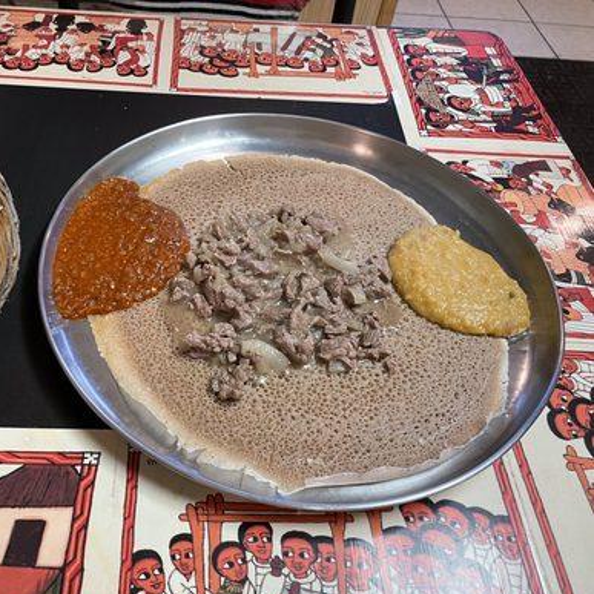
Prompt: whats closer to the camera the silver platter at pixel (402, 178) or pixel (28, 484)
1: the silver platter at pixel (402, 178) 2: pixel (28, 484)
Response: 2

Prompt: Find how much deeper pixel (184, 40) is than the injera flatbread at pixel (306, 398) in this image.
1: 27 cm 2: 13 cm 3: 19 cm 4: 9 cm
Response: 1

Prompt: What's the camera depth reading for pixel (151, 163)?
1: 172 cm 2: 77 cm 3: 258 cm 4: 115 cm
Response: 2

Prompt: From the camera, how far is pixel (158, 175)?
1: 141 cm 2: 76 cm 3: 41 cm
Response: 2

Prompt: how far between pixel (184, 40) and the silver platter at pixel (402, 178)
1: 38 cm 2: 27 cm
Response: 2

